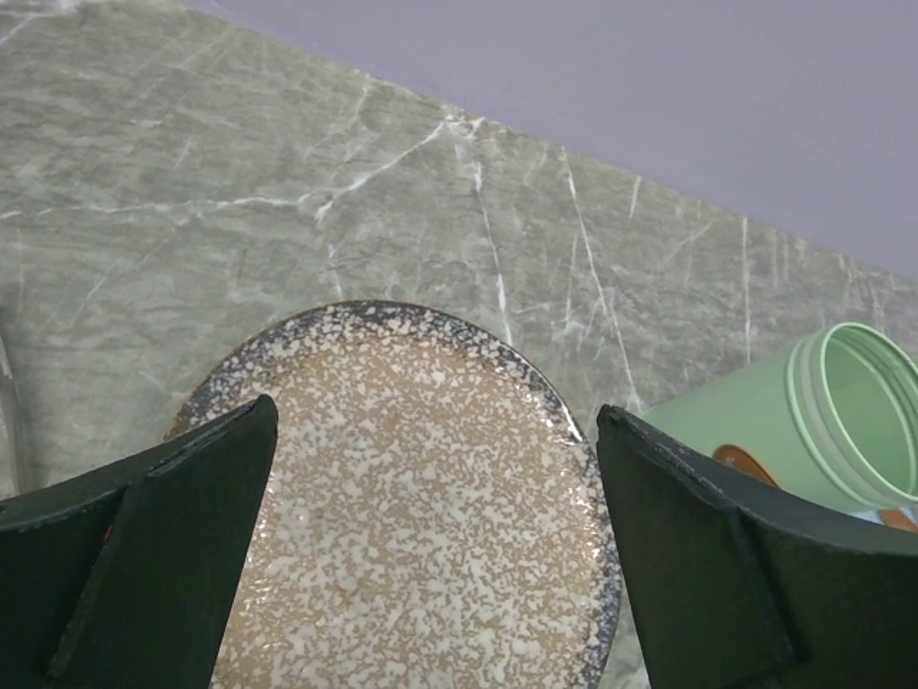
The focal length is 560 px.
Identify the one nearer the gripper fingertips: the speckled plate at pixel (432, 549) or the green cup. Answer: the speckled plate
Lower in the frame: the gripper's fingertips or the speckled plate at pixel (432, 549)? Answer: the speckled plate at pixel (432, 549)
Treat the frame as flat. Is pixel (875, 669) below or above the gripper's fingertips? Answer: below
